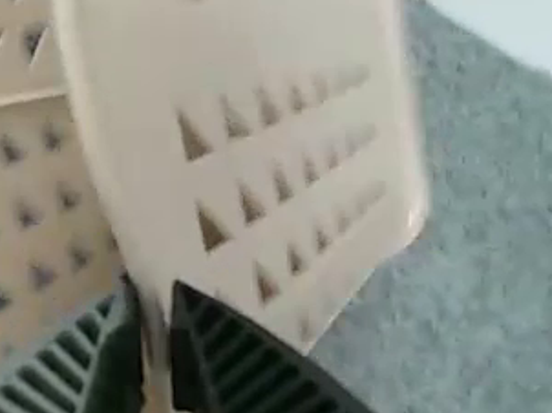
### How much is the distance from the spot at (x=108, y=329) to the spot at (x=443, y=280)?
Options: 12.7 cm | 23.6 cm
23.6 cm

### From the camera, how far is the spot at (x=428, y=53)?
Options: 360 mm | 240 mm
360 mm

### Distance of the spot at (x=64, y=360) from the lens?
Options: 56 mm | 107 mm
107 mm

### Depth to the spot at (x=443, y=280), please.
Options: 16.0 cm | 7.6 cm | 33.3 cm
33.3 cm

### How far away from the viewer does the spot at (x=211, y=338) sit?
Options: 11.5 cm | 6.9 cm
11.5 cm

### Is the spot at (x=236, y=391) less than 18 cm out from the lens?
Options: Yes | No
Yes

